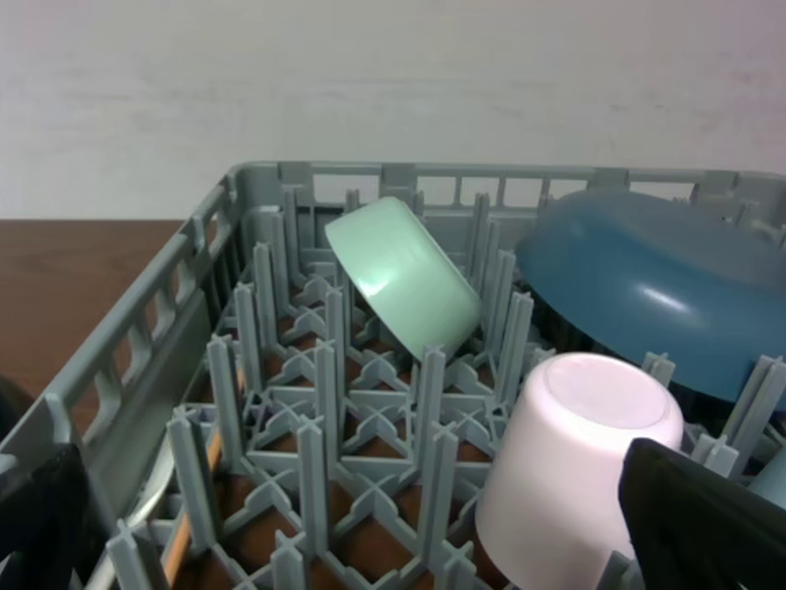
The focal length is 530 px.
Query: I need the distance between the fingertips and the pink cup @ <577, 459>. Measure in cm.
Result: It measures 12.9 centimetres.
